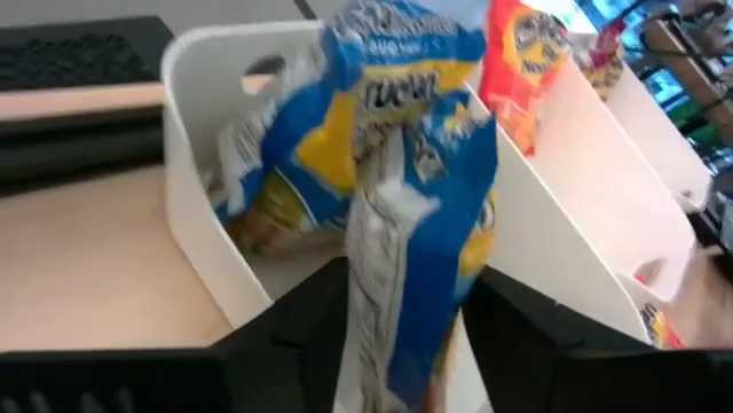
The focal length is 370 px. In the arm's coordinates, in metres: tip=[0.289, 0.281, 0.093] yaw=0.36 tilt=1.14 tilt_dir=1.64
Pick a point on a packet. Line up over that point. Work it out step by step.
Packet: at (420, 217)
Going straight down, the gripper lands at: (404, 274)
Offset right in the image ≈ -0.014 m (measured parallel to the ground, though from here the point appears right of the landing spot)
Offset up in the image ≈ -0.002 m
Image right, in the arm's axes = (cos(yaw), sin(yaw)) = (cos(0.36), sin(0.36)) = (0.936, 0.352)
Image up, in the arm's axes = (-sin(yaw), cos(yaw)) = (-0.352, 0.936)
Move = offset right · image right + offset up · image up = -0.014 · (0.936, 0.352) + (-0.002) · (-0.352, 0.936) = (-0.012, -0.007) m
Goal = tip + move = (0.289, 0.281) + (-0.012, -0.007) = (0.277, 0.274) m
Length of the move = √((-0.012)² + (-0.007)²) = 0.014 m
Lined up before the move (within 0.02 m)? 0.014 < 0.02, so yes
